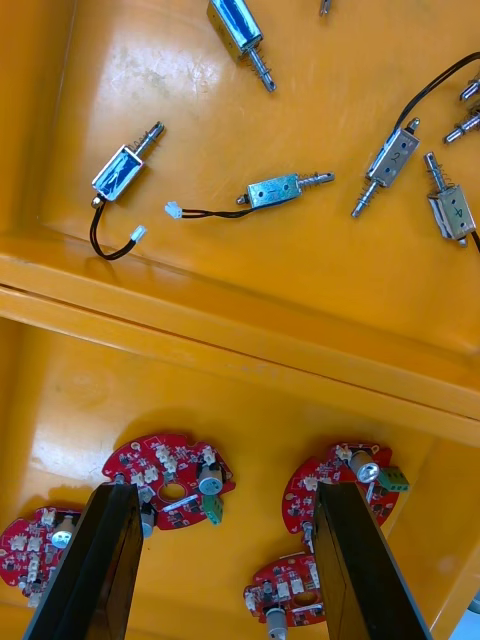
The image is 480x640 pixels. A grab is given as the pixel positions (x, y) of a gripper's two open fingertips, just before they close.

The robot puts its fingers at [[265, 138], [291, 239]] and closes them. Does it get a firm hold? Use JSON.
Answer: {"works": true}

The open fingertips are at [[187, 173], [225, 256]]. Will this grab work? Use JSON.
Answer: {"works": false, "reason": "slips"}

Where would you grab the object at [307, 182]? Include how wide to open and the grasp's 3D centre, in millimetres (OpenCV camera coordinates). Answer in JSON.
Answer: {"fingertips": [[253, 164], [272, 224]], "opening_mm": 37, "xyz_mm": [19, -69, 234]}

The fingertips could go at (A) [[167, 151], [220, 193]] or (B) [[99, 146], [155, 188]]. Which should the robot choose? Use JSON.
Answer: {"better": "B", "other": "misses"}

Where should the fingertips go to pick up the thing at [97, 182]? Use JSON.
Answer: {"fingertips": [[96, 153], [146, 198]]}

